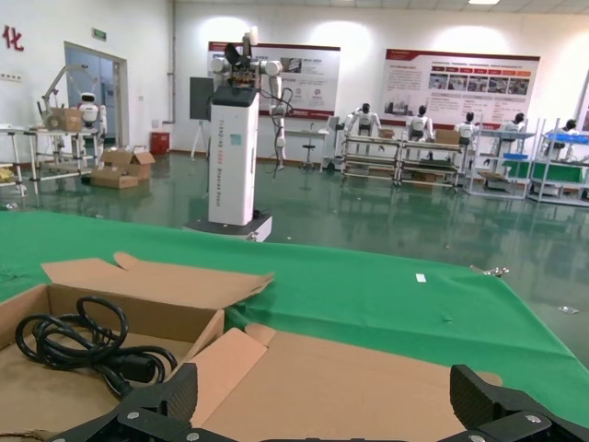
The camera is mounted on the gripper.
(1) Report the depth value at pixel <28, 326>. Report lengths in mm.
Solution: Close to 434 millimeters.
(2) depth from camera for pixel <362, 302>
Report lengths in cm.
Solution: The depth is 58.8 centimeters.
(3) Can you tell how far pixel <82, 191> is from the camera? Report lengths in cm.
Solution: Looks like 426.7 centimeters.
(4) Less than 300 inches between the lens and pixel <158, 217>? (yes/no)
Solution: yes
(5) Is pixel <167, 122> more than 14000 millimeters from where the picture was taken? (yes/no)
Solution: no
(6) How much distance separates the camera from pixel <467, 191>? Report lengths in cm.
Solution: That's 586.0 centimeters.
